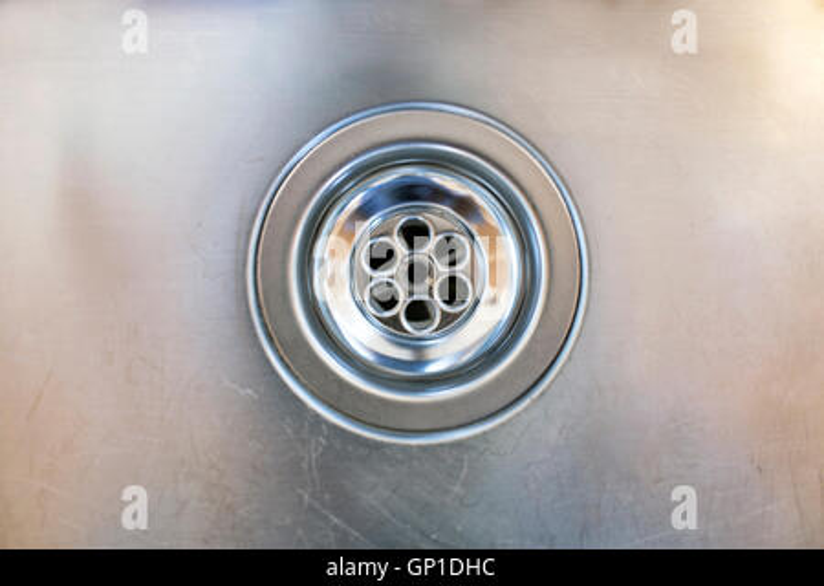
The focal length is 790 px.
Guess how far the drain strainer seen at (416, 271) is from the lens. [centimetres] roughly 27.7 cm
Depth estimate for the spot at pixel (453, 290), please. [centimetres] roughly 27.8 cm
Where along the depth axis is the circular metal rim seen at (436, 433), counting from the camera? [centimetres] roughly 25.6 cm
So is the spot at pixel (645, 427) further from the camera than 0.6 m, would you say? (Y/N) N
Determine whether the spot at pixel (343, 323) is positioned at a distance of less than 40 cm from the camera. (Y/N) Y
